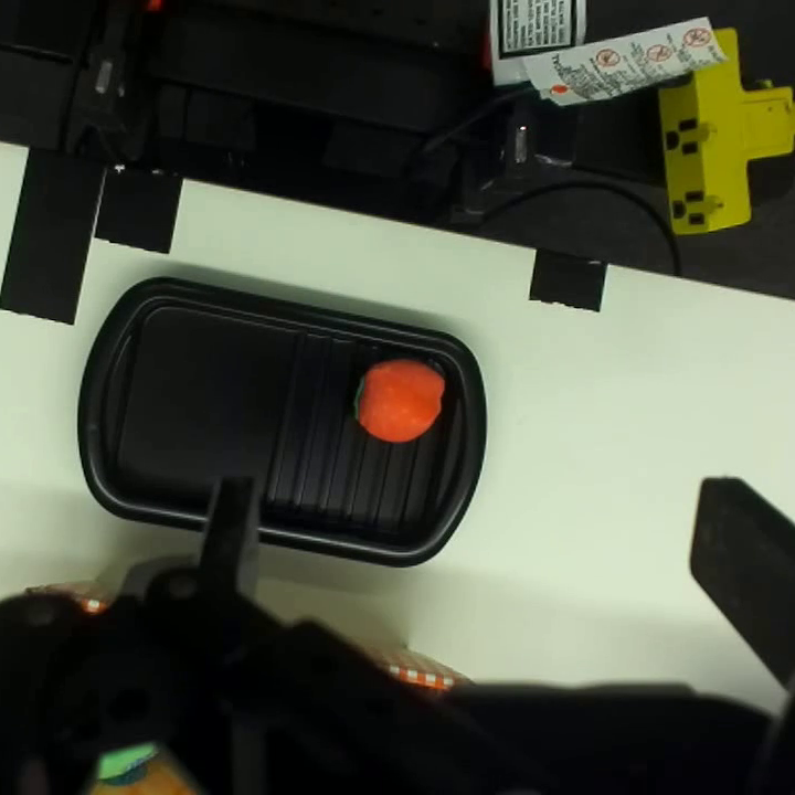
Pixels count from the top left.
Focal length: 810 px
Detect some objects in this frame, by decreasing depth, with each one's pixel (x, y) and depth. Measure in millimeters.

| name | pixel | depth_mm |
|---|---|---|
| black tape piece | [568, 279] | 542 |
| black tray | [187, 387] | 537 |
| black tape piece | [138, 209] | 531 |

